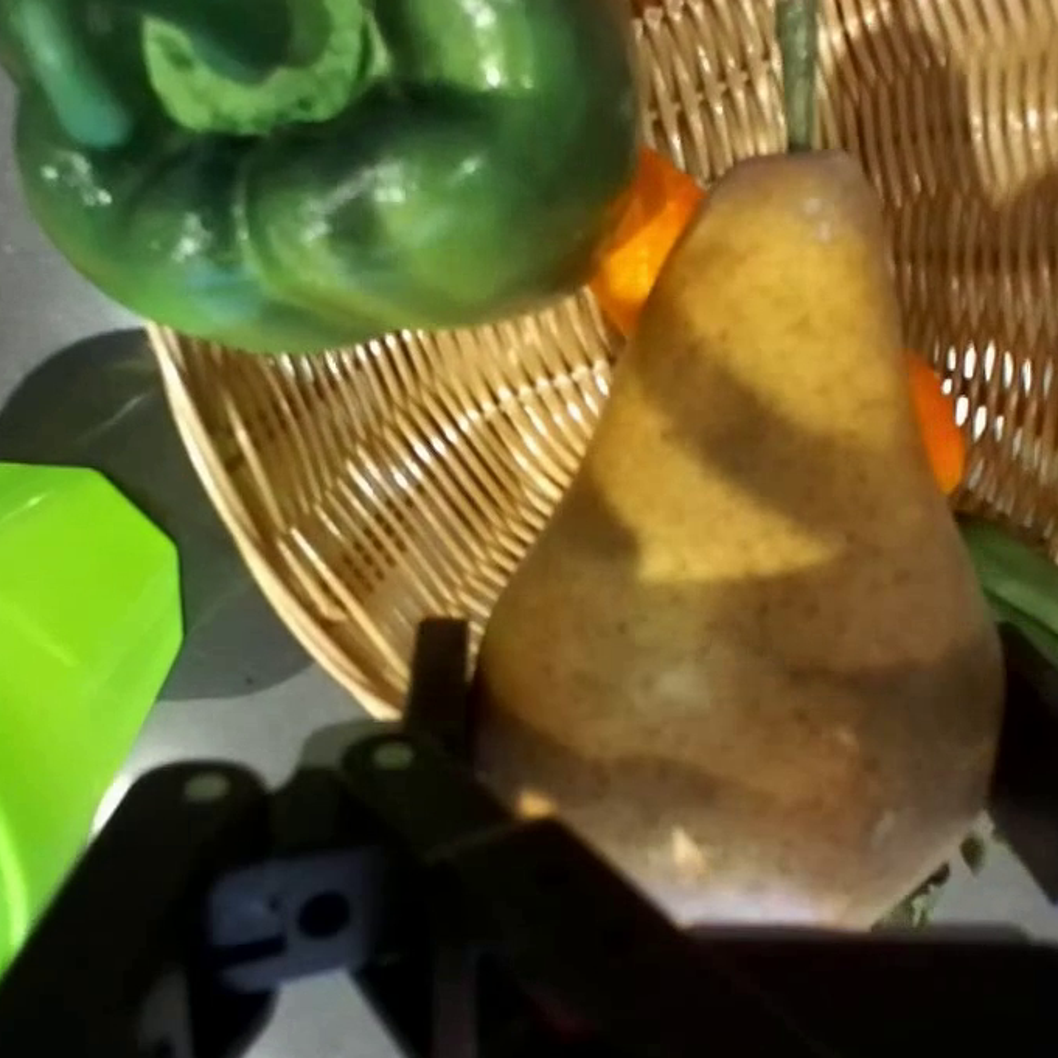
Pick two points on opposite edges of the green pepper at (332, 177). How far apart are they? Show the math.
True span ~ 7.6 cm
Endpoints: (20, 177), (629, 177)
Span in the image = 629 - 20 = 609 px
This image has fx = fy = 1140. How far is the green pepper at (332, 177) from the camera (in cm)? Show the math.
Distance = focal length * true span / span in the image = 1140 * 7.6 / 609 = 14.2 cm
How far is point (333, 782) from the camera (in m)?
0.120
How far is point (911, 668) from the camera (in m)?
0.133
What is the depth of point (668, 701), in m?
0.131
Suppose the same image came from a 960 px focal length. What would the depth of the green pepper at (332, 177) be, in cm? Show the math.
Distance = focal length * true span / span in the image = 960 * 7.6 / 609 = 12.0 cm
